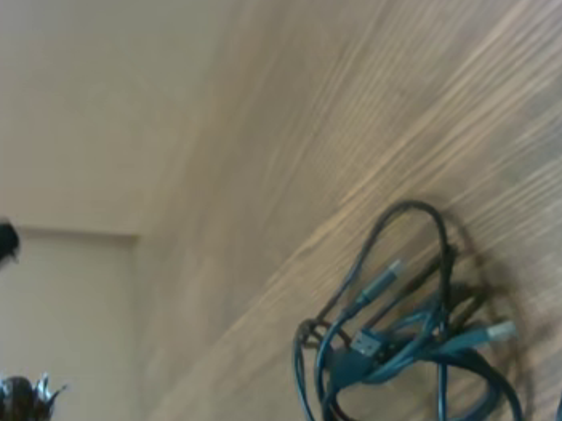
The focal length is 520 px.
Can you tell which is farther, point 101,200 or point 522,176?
point 101,200

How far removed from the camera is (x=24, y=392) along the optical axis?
89 millimetres

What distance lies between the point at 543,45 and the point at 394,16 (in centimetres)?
14.2

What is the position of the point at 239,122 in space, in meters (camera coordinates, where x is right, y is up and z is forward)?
(-0.051, 0.110, 0.656)

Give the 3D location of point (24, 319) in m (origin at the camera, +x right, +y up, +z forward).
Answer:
(-0.502, -0.215, 1.041)

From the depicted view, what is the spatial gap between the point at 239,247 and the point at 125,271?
631mm

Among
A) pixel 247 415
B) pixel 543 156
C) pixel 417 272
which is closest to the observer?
pixel 543 156

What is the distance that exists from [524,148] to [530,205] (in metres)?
0.032

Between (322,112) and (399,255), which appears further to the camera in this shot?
(322,112)

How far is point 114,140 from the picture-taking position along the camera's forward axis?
880 millimetres

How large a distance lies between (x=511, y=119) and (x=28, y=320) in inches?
40.07

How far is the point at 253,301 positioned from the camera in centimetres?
58.3

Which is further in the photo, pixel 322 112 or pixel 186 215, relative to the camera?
pixel 186 215

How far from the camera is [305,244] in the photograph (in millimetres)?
486

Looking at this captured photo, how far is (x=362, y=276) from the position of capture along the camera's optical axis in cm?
40.1

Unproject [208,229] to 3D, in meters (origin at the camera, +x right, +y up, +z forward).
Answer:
(-0.099, -0.027, 0.735)

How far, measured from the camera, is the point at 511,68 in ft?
0.947

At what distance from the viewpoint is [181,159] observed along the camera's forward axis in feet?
2.879

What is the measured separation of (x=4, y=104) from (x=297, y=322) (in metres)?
0.575

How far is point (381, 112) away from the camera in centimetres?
39.5

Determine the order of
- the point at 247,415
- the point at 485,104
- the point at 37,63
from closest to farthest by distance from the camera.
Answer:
the point at 485,104 → the point at 247,415 → the point at 37,63

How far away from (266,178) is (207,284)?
222 mm

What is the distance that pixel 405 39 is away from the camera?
1.229ft
